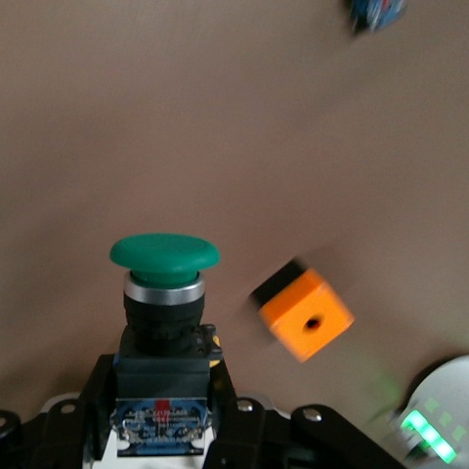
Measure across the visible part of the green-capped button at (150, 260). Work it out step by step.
Real size ≈ 3.7 cm
Opposite edges: (111, 260), (218, 260)
Size in pixels = 218 − 111 = 107 px
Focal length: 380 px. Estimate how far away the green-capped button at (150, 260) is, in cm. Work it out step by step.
Depth = focal length × real size ÷ size in pixels = 380 × 3.7 ÷ 107 = 13.1 cm
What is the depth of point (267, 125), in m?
0.377
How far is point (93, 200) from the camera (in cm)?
37.1
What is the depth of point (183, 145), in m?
0.367
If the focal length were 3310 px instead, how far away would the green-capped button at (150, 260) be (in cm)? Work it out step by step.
Depth = focal length × real size ÷ size in pixels = 3310 × 3.7 ÷ 107 = 114.5 cm
